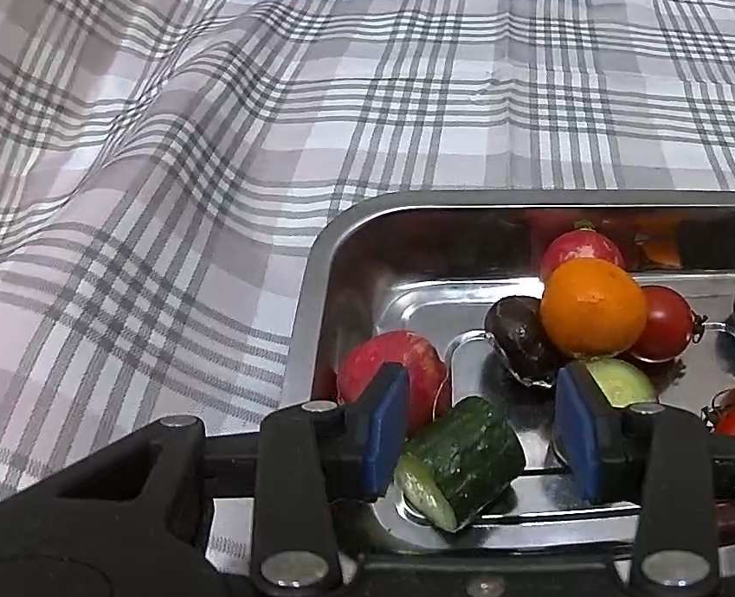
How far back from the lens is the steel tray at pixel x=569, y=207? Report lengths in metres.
approx. 0.280 m

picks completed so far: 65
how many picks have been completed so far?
65 picks have been completed so far.

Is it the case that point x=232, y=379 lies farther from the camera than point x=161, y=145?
nope

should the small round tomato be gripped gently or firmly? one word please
gently

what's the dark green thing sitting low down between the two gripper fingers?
it's a cut piece of cucumber.

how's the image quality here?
a bit soft and grainy

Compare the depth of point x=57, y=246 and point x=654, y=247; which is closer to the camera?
point x=57, y=246

